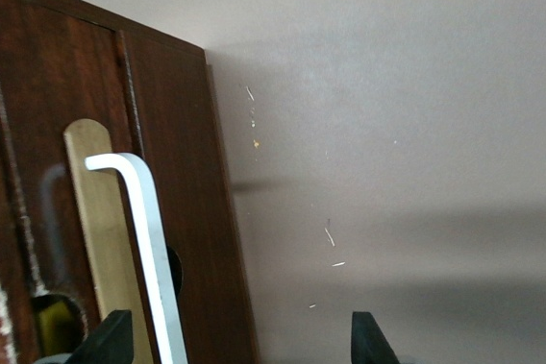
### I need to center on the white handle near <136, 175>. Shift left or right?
left

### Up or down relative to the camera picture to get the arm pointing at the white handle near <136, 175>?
up

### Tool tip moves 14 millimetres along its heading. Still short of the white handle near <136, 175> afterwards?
yes

